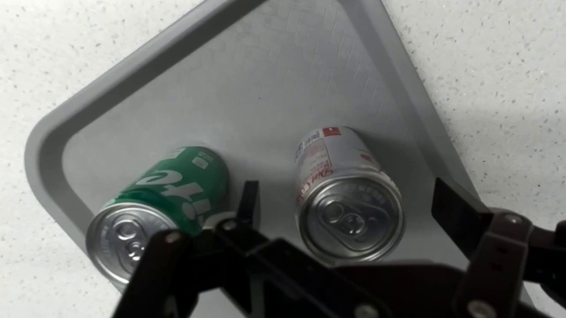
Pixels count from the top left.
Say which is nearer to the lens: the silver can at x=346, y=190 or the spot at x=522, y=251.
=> Pretty sure it's the spot at x=522, y=251.
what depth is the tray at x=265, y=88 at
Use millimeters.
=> 247 millimeters from the camera.
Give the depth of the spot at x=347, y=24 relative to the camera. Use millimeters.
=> The spot at x=347, y=24 sits about 232 millimeters away.
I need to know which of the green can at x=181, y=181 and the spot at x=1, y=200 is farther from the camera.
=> The spot at x=1, y=200 is the farther one.
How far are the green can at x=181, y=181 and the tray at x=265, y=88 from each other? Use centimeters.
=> My estimate is 10 centimeters.
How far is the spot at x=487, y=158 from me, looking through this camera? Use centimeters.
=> I'd estimate 26 centimeters.
